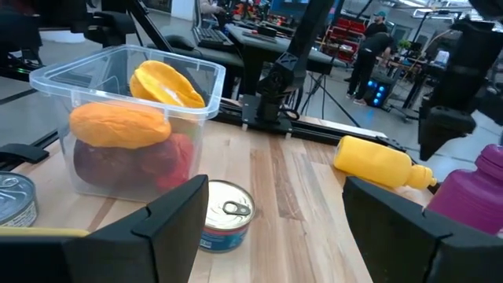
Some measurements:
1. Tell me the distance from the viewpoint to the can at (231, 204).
roughly 12.4 in
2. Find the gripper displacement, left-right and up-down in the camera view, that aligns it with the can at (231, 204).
1.4 in left, then 5.0 in down
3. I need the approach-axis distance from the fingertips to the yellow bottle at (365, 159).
roughly 14.3 in
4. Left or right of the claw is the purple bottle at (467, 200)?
right
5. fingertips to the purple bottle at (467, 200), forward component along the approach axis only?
roughly 6.4 in
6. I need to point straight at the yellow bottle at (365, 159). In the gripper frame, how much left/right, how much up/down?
8.4 in right, then 6.0 in down
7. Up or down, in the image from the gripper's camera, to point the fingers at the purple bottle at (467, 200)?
down
